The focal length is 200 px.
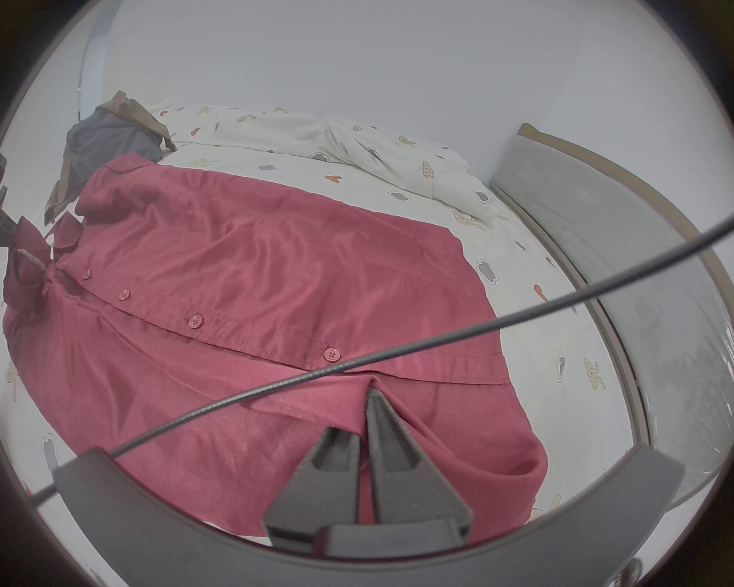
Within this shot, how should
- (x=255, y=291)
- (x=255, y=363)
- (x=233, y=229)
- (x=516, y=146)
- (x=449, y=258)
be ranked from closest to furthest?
1. (x=255, y=363)
2. (x=255, y=291)
3. (x=233, y=229)
4. (x=449, y=258)
5. (x=516, y=146)

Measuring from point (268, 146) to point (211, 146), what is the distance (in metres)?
0.204

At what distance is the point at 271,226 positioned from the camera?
0.684 ft

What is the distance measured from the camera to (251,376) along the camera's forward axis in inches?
3.99

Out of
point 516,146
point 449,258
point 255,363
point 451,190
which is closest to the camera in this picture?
point 255,363

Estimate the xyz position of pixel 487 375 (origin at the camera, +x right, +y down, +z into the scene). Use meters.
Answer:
(0.105, 0.071, 0.149)

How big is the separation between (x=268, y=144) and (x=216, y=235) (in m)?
0.421

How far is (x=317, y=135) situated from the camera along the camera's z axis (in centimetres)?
40.8

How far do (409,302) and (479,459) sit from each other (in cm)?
14.0

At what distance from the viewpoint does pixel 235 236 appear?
0.185 metres

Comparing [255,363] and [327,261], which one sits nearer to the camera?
[255,363]

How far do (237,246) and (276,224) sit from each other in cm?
5.6

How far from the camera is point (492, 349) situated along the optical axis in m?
0.169

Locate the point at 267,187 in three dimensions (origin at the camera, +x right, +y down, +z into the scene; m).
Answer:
(-0.136, -0.145, 0.233)

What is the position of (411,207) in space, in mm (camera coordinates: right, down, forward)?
(87, -167, 358)

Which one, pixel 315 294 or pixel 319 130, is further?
pixel 319 130

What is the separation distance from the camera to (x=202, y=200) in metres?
0.192

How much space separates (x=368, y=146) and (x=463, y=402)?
51.6 centimetres

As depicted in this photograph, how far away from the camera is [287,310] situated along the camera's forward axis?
0.487 ft

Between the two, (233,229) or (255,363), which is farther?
(233,229)

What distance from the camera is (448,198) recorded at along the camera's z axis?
0.402 m

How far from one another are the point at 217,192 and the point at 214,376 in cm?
24.3

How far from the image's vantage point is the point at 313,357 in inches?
5.14
